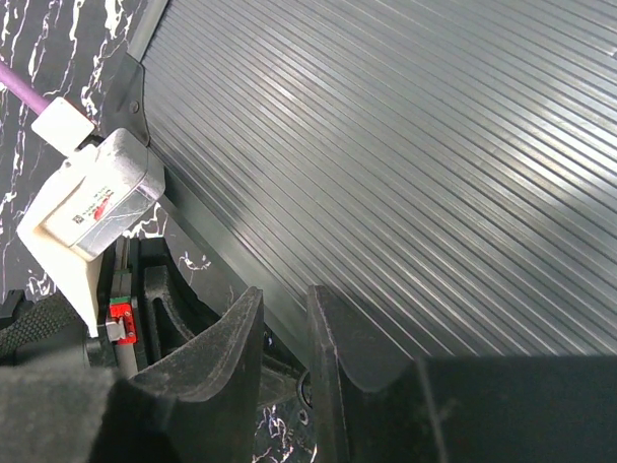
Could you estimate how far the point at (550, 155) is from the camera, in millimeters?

126 millimeters

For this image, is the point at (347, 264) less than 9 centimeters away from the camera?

No

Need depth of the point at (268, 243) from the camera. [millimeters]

167 millimeters

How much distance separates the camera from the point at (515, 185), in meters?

0.130 meters

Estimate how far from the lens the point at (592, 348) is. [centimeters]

11.9 centimeters

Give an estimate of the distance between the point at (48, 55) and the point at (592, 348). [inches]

19.0 inches

